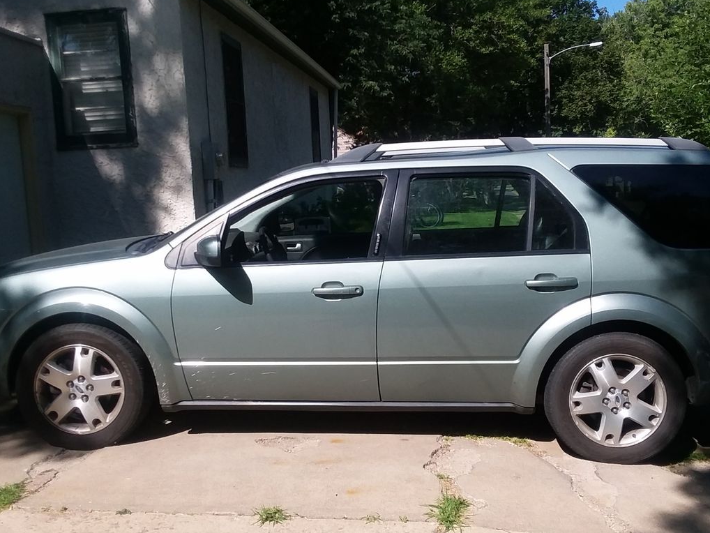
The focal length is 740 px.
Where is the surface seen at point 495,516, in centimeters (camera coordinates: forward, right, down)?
(359, 68, 121)

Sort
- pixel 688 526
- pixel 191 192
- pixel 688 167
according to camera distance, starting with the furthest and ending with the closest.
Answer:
pixel 191 192 → pixel 688 167 → pixel 688 526

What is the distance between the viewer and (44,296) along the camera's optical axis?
440 cm

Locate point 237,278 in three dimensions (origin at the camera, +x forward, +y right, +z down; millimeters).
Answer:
(4312, -680, 67)

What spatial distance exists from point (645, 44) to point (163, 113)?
1510 inches

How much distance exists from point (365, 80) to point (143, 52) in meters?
13.5

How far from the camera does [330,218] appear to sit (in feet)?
18.8

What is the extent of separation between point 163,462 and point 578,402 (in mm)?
2382

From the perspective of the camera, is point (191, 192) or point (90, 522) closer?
point (90, 522)

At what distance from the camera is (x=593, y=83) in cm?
4274

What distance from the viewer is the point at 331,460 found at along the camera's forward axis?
4265 millimetres

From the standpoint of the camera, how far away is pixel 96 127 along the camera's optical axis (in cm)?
879

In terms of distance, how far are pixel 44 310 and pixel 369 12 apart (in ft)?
56.1

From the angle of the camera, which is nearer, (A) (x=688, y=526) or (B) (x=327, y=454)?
(A) (x=688, y=526)

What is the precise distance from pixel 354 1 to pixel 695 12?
9.64 metres

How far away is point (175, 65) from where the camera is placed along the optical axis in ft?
27.7

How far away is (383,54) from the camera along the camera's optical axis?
827 inches

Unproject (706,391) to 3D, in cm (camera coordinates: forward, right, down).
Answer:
(405, 195, 69)

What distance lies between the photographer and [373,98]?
22.8 meters

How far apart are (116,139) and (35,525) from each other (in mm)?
5935

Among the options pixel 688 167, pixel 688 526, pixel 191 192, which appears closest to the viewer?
pixel 688 526

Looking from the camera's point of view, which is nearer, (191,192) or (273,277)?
(273,277)

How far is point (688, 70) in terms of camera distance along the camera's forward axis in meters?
11.5
